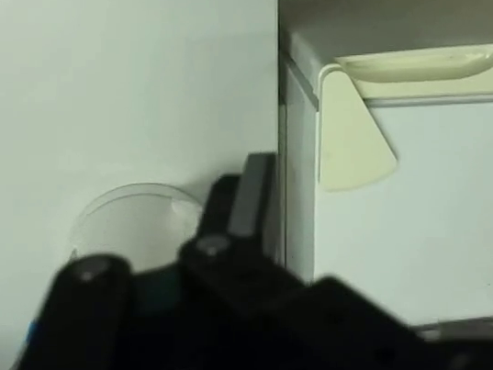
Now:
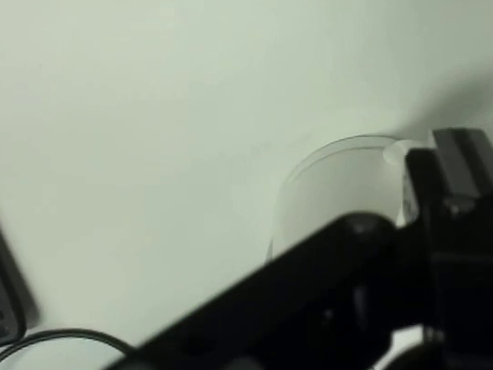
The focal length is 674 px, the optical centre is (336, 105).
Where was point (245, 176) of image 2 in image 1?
[52, 197]
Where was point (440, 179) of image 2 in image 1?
on the gripper
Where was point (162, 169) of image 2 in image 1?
out of view
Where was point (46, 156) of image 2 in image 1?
out of view
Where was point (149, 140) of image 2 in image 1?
out of view
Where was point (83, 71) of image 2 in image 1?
out of view
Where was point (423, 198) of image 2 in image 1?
on the gripper
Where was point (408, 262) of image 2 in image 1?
on the gripper
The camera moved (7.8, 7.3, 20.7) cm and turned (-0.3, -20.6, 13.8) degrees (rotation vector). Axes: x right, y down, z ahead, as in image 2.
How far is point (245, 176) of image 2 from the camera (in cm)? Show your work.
Match in image 1: (52, 197)
Lens distortion: small
Corrected for the turn = (52, 197) rotated by (0.3, 20.6, -13.8) degrees = (334, 219)
Parallax in x = 334 - 245 = 89 px
Pixels from centre = 334 - 336 = -2 px
Depth = (focal length * move right - pixels from centre * move ahead) / parallax = (674 * 7.8 - (-2) * 20.7) / 89 = (5257.2 - (-41.4)) / 89 = 5298.6 / 89 = 59.5 cm
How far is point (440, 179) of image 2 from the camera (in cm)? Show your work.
Match in image 1: it moves with the camera, so can't triangulate
Depth ≈ 14.8 cm
